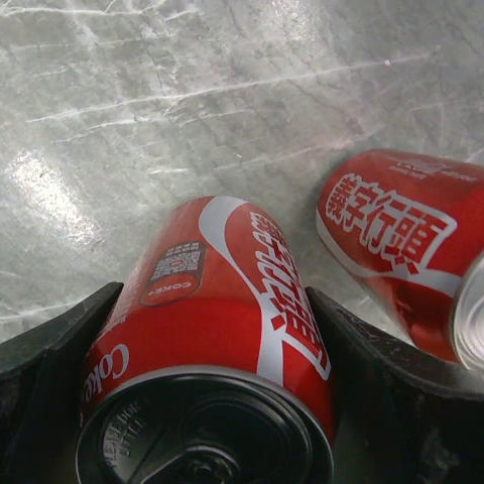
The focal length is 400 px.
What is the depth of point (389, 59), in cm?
19.1
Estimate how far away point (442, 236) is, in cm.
11.1
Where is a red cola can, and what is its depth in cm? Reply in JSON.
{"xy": [206, 380], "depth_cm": 7.4}
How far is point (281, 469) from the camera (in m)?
0.080
